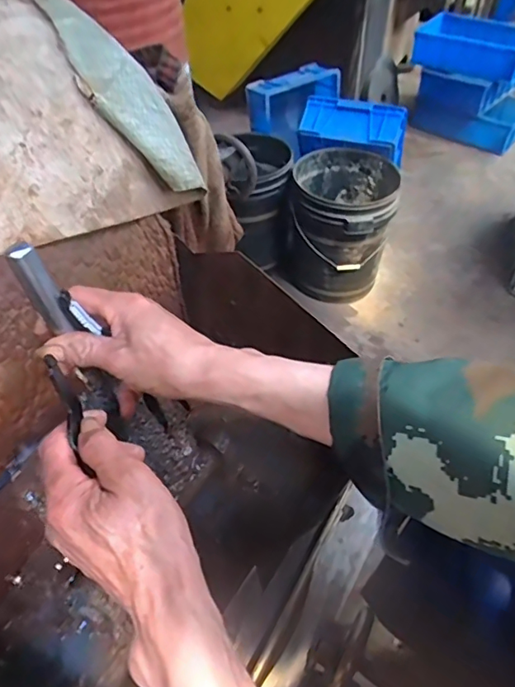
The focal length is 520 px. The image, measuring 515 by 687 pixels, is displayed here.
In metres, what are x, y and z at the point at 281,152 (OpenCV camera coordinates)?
(0.088, -0.716, 1.952)

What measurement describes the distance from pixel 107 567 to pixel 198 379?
129 mm

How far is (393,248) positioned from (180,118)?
5.681 ft

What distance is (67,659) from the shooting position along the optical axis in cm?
51.7

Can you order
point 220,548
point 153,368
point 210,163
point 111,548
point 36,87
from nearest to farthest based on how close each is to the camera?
point 111,548 < point 153,368 < point 36,87 < point 220,548 < point 210,163

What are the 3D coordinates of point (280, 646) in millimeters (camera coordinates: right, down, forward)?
(21, 286, 491)

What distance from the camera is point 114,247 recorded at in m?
0.521

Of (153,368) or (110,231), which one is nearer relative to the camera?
(153,368)

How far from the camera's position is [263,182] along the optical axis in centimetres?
173.1

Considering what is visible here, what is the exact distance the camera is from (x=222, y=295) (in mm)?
602

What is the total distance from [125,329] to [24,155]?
20.2 cm

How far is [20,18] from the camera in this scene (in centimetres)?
48.1

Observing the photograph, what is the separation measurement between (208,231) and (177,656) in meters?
0.573

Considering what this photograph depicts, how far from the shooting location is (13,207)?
1.423ft

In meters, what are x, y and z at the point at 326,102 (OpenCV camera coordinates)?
(0.248, -0.866, 1.876)

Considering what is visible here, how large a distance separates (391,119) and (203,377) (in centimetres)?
175.2

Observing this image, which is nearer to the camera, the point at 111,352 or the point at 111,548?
the point at 111,548

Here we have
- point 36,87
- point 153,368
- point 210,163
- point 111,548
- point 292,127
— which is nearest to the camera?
point 111,548

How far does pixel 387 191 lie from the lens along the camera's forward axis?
6.361ft

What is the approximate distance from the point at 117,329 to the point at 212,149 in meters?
0.374

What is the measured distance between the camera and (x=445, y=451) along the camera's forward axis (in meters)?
0.307

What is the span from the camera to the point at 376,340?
70.59 inches

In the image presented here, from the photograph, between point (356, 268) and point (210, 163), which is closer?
point (210, 163)
